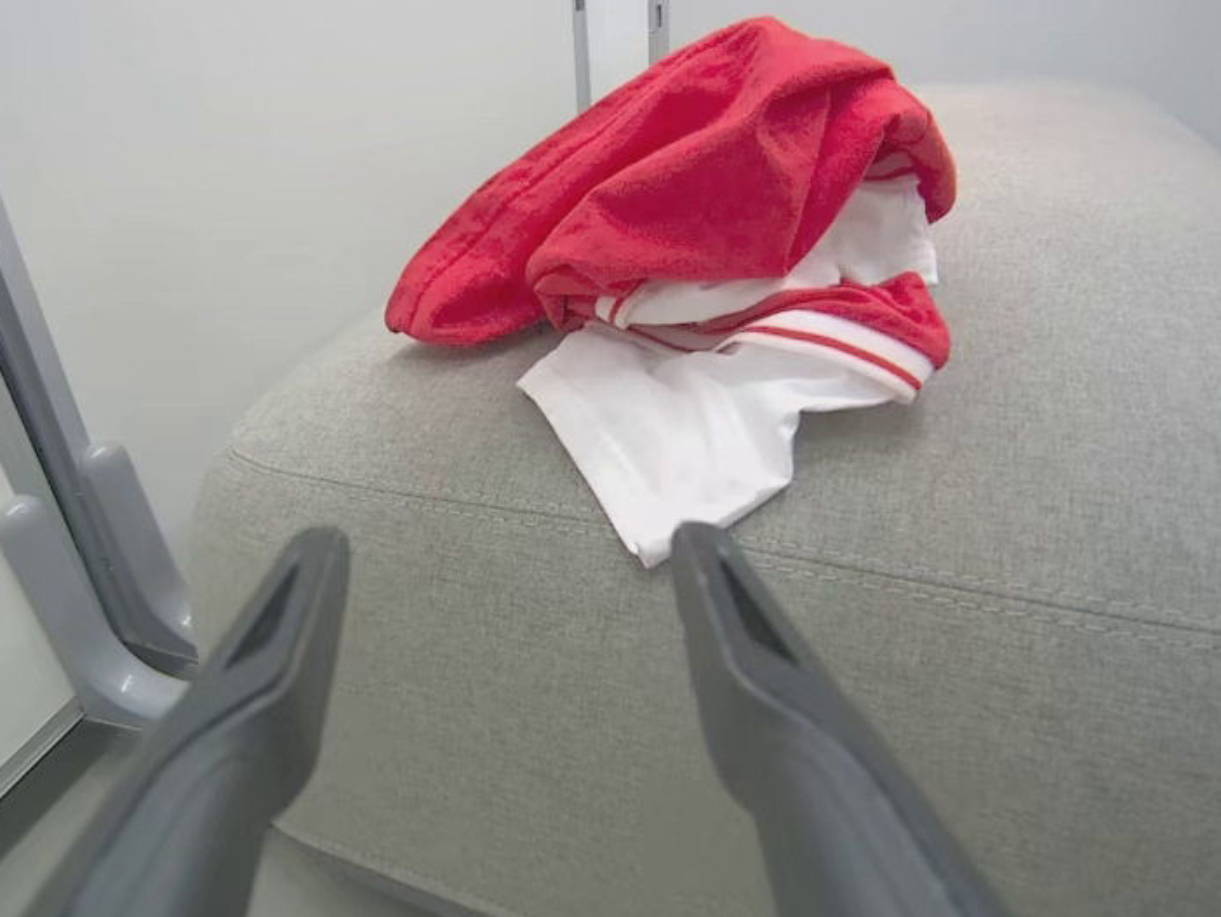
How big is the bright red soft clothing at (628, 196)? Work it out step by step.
Actual span ≈ 22.3 cm
Opposite edges: (400, 279), (911, 94)
Span in the image = √((911 − 400)² + (279 − 94)²) = 543 px
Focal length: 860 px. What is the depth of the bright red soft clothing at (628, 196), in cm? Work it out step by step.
Distance from the camera = focal length × actual span / span in the image = 860 × 22.3 / 543 = 35.3 cm
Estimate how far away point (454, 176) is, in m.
1.107
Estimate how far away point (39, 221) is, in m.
0.577
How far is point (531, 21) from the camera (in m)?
1.256
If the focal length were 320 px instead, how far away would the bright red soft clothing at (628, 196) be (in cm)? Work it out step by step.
Distance from the camera = focal length × actual span / span in the image = 320 × 22.3 / 543 = 13.1 cm
